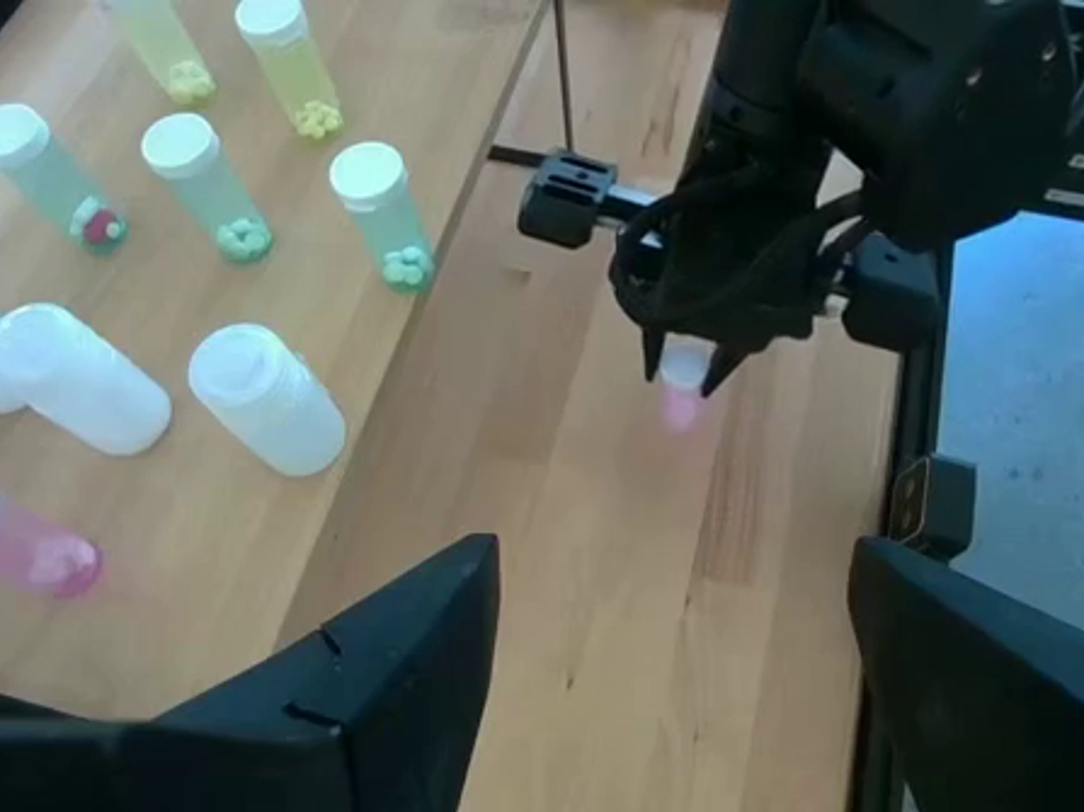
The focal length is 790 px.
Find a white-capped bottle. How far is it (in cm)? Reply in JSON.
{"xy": [253, 384], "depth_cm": 24.9}
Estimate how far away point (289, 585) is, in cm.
28.3
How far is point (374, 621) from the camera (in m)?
0.077
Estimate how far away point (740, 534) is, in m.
0.439
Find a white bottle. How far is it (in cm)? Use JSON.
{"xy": [71, 374], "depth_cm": 26.6}
